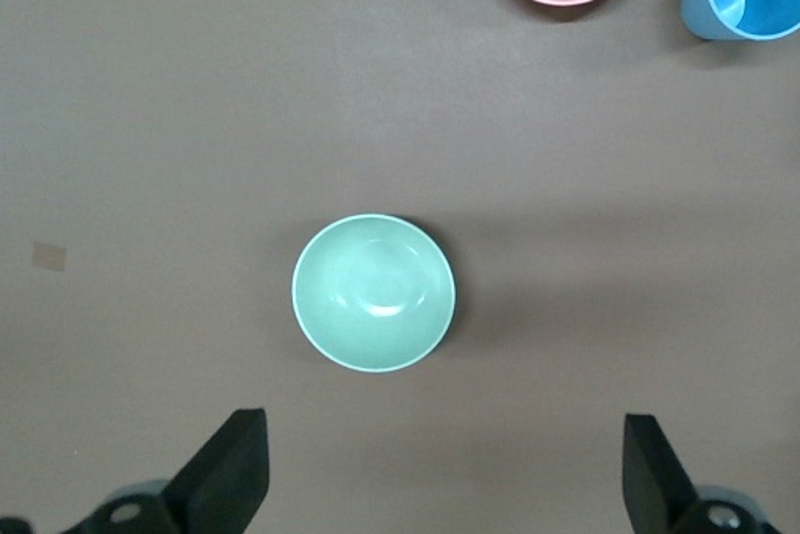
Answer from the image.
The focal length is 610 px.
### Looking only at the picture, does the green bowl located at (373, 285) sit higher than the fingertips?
Yes.

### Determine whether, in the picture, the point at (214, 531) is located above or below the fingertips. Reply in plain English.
In the picture, the point at (214, 531) is below the fingertips.

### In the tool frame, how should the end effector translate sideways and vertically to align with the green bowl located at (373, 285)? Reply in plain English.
Go 9.2 centimetres left and 5.7 centimetres down.

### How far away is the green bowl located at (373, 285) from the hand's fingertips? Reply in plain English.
It's 39.7 centimetres.

